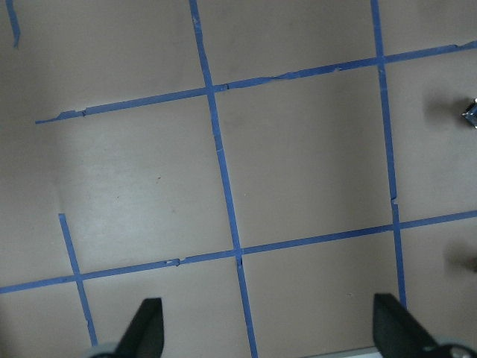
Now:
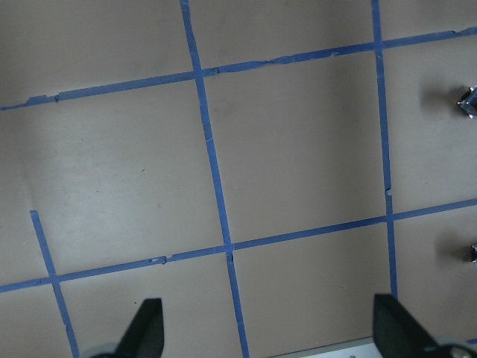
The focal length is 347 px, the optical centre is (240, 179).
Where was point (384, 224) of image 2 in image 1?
[391, 232]
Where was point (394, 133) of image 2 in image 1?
[399, 143]
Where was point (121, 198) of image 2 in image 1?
[139, 203]
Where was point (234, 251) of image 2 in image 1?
[243, 256]
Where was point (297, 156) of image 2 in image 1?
[303, 165]
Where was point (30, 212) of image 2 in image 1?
[59, 215]
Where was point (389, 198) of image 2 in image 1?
[395, 207]
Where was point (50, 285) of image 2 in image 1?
[74, 283]
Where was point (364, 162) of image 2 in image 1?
[369, 172]
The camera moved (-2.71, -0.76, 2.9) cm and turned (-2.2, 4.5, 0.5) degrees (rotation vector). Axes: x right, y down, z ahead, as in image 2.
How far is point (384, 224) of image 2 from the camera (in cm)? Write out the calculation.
Same point in image 1: (391, 232)
Lens distortion: small
Without the rotation = (391, 232) rotated by (2.2, -4.5, -0.5) degrees = (359, 216)
Shift in x = 359 - 384 = -25 px
Pixels from centre = 359 - 240 = 119 px
Depth = (focal length × move right - pixels from centre × move ahead) / shift = (347 × (-2.71) - 119 × 2.9) / (-25) = (-940.37 - 345.1) / (-25) = -1285.47 / (-25) = 51.4 cm
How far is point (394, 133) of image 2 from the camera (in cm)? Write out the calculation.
Same point in image 1: (399, 143)
Lens distortion: small
Without the rotation = (399, 143) rotated by (2.2, -4.5, -0.5) degrees = (367, 130)
Shift in x = 367 - 394 = -27 px
Pixels from centre = 367 - 240 = 127 px
Depth = (focal length × move right - pixels from centre × move ahead) / shift = (347 × (-2.71) - 127 × 2.9) / (-27) = (-940.37 - 368.3) / (-27) = -1308.67 / (-27) = 48.5 cm
